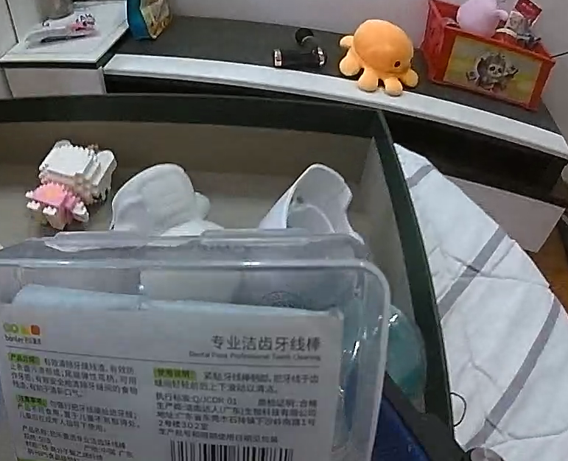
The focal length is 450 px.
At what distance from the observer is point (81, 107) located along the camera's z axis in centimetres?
24.2

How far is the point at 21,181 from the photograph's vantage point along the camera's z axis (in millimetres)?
258

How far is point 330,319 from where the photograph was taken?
7.6 centimetres

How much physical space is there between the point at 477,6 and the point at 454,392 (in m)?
1.079

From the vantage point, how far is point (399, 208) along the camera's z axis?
0.213m

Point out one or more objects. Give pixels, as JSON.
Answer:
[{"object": "clear plastic box", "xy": [177, 372]}]

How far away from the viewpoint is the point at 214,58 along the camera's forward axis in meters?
1.030

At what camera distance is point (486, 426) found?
0.621 feet

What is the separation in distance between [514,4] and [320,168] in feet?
4.126

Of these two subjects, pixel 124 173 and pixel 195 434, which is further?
pixel 124 173

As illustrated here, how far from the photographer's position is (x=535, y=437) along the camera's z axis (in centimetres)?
18.7

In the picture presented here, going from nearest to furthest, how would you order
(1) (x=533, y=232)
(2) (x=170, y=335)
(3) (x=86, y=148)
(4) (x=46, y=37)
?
(2) (x=170, y=335)
(3) (x=86, y=148)
(4) (x=46, y=37)
(1) (x=533, y=232)

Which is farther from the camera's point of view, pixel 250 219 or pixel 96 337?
pixel 250 219

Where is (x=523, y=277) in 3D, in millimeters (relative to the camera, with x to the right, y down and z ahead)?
(152, 27, 255)

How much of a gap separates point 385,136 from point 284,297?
0.181m

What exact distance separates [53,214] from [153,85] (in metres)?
0.861

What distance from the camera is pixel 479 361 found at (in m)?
0.213

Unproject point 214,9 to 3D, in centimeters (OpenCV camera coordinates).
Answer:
(-17.3, -64.3, 120.2)
